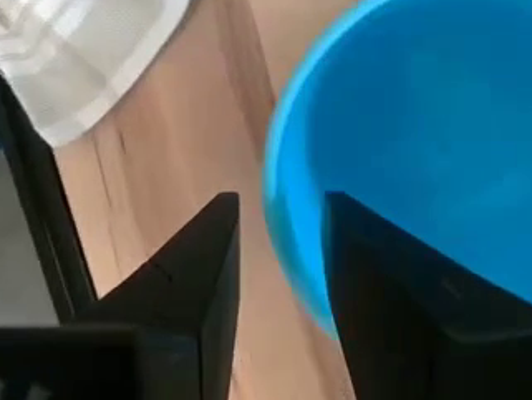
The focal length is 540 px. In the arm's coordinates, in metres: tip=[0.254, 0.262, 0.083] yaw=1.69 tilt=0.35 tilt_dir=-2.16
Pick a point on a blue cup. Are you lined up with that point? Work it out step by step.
Blue cup: pixel (514, 103)
Spot straight below the gripper: (328, 150)
Error right in the image ≈ 0.055 m
Error up in the image ≈ 0.017 m
Image right, in the arm's axes = (cos(yaw), sin(yaw)) = (cos(1.69), sin(1.69)) = (-0.119, 0.993)
Image up, in the arm's axes = (-sin(yaw), cos(yaw)) = (-0.993, -0.119)
Move = error right · image right + error up · image up = 0.055 · (-0.119, 0.993) + 0.017 · (-0.993, -0.119) = (-0.023, 0.053) m
New position = tip + move = (0.254, 0.262) + (-0.023, 0.053) = (0.231, 0.315) m
Length of the move = √((-0.023)² + 0.053²) = 0.058 m
Lined up (within 0.02 m)? 0.058 ≥ 0.02, so no
